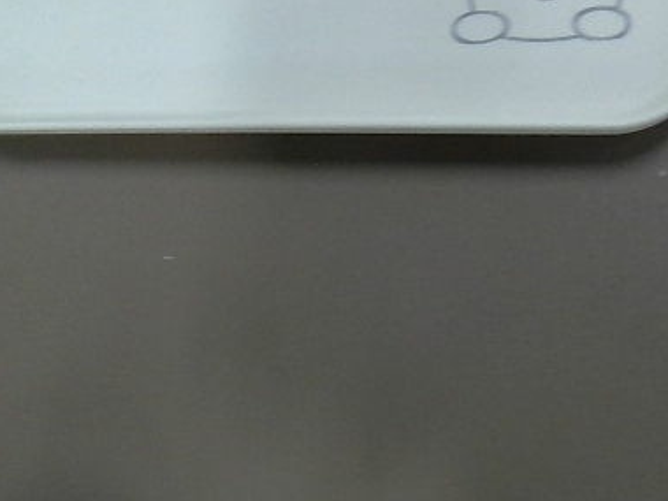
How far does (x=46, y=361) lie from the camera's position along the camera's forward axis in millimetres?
331

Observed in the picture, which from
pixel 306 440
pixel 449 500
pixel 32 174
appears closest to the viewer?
pixel 449 500

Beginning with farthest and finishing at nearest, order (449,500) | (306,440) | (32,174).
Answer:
(32,174)
(306,440)
(449,500)

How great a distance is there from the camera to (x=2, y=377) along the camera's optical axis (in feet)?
1.10

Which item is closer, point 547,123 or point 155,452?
point 547,123

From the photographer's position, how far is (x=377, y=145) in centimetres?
30.2

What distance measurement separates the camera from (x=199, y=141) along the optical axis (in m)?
0.33

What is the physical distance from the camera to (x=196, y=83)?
0.33m

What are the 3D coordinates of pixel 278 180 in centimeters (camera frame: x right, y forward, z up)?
(-2.1, 31.3, 2.6)

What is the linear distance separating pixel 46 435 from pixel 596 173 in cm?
22.9

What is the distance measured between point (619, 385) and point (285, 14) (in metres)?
0.19

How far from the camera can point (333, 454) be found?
0.928ft

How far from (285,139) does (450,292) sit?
8.8 centimetres

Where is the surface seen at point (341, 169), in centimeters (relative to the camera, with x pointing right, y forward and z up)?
(0.3, 30.5, 3.0)

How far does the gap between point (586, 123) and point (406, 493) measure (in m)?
0.14

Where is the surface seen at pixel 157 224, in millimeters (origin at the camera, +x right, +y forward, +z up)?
(-68, 327, 10)

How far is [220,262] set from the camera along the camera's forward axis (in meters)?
0.31

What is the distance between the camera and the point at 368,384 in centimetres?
28.4

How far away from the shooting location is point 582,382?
259 millimetres

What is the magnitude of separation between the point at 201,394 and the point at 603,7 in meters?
0.20

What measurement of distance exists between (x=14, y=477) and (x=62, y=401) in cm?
3.5

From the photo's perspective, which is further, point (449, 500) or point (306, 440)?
point (306, 440)

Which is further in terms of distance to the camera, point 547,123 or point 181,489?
point 181,489
